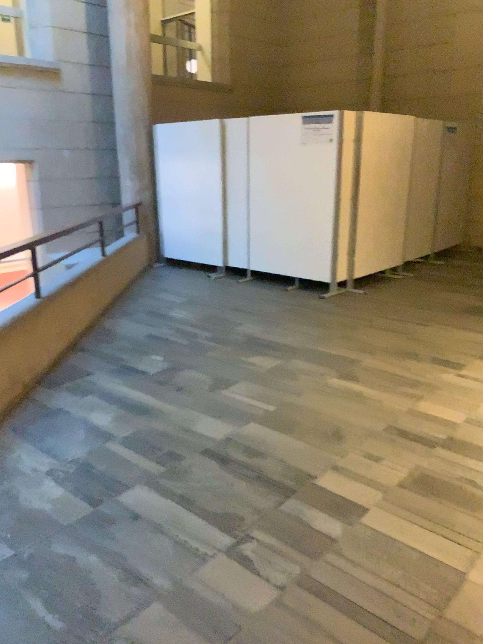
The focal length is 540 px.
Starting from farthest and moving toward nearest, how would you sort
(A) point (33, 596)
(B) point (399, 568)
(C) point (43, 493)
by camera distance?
(C) point (43, 493) > (B) point (399, 568) > (A) point (33, 596)

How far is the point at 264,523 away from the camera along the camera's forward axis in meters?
2.23

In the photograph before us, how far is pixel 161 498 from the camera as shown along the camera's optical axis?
7.87 ft

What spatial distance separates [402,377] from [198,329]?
6.03ft

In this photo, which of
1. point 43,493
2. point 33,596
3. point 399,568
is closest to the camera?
point 33,596

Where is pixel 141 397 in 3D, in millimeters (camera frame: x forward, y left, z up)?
(3439, 636, -527)

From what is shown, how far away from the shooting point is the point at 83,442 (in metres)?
2.88

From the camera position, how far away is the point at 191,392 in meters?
3.50

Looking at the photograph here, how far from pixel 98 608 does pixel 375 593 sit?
0.95 metres

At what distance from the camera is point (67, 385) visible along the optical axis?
143 inches

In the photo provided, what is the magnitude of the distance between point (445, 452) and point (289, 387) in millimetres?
1100

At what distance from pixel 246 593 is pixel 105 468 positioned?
1.05 metres

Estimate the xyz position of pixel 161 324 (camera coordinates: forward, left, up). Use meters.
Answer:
(4.88, 0.72, -0.09)

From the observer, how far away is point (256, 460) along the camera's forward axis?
269 centimetres

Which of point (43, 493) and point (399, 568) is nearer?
point (399, 568)

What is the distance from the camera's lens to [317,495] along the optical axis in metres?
2.41

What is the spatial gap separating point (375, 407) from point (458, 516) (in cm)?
102

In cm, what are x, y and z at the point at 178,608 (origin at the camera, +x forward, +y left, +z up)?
(180, 21, -98)

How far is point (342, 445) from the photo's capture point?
283cm

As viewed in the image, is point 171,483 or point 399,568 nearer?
point 399,568

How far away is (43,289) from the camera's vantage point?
13.1 feet

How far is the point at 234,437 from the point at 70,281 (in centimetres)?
232
